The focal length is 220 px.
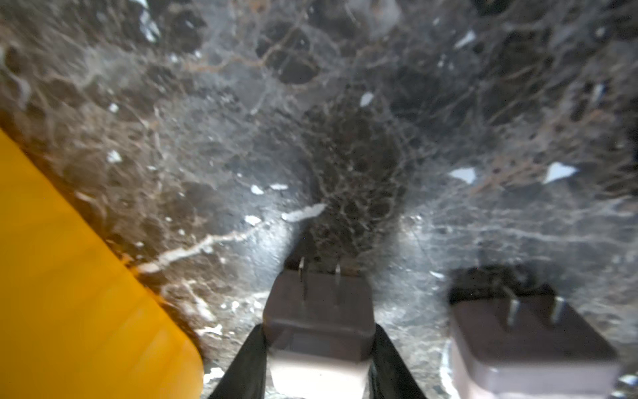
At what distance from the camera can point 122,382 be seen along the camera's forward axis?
95 mm

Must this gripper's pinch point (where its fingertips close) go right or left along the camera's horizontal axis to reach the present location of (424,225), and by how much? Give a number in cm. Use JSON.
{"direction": "right", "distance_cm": 4.1}

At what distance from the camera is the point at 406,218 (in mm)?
85

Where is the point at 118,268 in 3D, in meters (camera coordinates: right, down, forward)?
(-0.097, 0.030, 0.110)

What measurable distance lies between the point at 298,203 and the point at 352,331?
0.046m

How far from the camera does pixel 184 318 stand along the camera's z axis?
12.2 centimetres

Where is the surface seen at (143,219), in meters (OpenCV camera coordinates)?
(-0.076, 0.007, 0.098)

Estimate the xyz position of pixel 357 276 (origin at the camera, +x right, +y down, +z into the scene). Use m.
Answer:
(0.018, 0.030, 0.098)

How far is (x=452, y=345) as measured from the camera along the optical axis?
0.319ft

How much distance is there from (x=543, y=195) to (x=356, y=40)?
77mm

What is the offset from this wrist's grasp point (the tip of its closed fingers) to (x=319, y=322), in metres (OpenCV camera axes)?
(0.001, -0.011, -0.016)

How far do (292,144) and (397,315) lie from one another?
0.086 m

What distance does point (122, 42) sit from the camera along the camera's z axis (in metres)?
0.072

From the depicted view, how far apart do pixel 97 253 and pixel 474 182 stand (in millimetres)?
161

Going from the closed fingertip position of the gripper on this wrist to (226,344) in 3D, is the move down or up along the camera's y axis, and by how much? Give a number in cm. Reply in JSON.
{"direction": "down", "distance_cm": 2.5}

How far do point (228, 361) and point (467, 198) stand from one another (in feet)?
0.488

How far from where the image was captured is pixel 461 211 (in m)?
0.081

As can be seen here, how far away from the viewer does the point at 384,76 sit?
0.221 ft

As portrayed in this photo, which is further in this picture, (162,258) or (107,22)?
(162,258)

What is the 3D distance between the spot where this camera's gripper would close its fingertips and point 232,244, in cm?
5.0

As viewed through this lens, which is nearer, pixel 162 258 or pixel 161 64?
pixel 161 64

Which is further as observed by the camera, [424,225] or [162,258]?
[162,258]

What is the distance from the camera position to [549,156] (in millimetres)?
70

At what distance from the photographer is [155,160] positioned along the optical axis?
3.41 inches

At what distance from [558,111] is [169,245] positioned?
0.491ft
